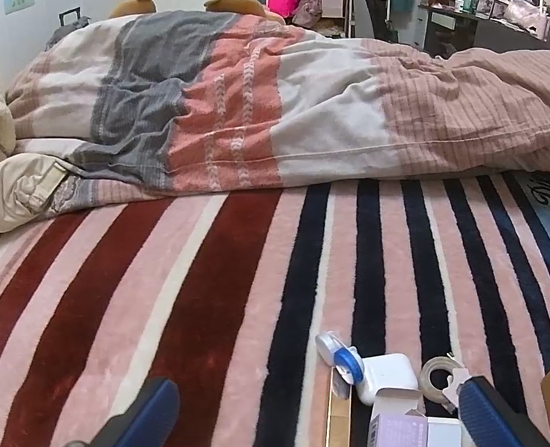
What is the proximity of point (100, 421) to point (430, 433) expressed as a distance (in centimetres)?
26.7

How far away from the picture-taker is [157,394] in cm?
9.3

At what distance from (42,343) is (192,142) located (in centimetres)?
31.6

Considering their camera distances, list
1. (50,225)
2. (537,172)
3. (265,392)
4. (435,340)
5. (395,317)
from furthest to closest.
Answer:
(537,172), (50,225), (395,317), (435,340), (265,392)

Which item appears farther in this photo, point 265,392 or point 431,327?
point 431,327

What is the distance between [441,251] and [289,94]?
0.295 metres

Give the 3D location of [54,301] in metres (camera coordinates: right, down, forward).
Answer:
(-0.263, 0.076, 0.322)

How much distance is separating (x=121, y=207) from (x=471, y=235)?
1.583 ft

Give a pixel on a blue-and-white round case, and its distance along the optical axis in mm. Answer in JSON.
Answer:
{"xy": [340, 357], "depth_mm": 224}

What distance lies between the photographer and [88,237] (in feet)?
1.324

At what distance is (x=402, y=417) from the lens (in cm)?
19.4

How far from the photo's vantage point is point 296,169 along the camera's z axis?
1.459ft

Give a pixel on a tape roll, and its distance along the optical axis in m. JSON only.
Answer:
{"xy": [438, 376], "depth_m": 0.236}

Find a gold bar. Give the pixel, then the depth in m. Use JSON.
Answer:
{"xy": [339, 430], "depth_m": 0.203}

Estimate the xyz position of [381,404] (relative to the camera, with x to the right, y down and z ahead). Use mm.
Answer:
(81, 139, 220)

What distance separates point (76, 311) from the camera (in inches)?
12.22

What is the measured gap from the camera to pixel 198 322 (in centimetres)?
29.6

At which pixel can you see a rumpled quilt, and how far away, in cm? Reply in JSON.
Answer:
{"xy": [321, 105], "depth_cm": 43.3}

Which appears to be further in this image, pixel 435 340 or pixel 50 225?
pixel 50 225

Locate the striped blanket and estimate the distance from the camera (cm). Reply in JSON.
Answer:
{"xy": [213, 349], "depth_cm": 27.4}

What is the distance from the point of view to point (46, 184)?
1.460 feet

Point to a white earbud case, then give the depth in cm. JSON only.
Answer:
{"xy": [386, 376], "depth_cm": 23.2}

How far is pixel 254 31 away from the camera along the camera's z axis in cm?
56.8
